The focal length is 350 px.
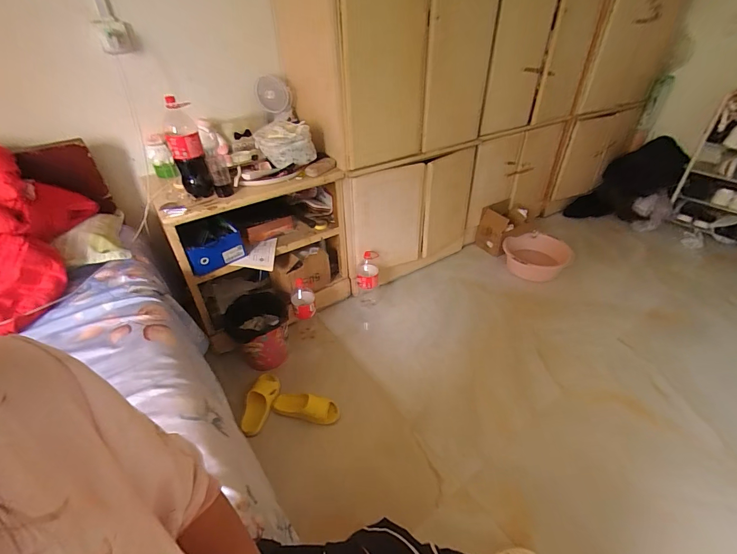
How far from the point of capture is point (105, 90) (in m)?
1.177

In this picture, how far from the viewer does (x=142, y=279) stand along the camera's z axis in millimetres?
1062

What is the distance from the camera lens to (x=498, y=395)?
53.31 inches

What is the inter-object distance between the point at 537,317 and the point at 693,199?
4.112 feet

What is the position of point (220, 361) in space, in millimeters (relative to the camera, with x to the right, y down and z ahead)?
(-649, 371, 1524)

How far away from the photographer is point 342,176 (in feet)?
4.785

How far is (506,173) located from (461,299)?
0.767 meters

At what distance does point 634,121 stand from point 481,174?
3.534 feet

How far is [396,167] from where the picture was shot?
1.490 m

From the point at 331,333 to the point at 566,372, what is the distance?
1042 mm

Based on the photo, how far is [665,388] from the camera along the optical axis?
4.557 feet

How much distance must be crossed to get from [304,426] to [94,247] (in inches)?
36.39

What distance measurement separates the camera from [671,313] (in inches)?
69.72

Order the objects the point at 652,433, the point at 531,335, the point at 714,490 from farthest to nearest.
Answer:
the point at 531,335 → the point at 652,433 → the point at 714,490

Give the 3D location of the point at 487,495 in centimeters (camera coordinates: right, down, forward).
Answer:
(37.3, 68.6, 109.6)

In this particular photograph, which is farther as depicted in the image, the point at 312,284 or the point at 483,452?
the point at 312,284

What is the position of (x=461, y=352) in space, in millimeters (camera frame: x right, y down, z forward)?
(417, 338, 1564)

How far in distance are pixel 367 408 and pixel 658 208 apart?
84.15 inches

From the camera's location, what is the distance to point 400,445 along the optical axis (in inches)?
48.92

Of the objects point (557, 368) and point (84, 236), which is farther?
point (557, 368)

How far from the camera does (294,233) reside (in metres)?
1.537

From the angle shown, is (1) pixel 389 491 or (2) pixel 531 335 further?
(2) pixel 531 335

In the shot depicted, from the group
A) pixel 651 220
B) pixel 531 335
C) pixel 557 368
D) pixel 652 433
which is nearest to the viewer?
pixel 652 433
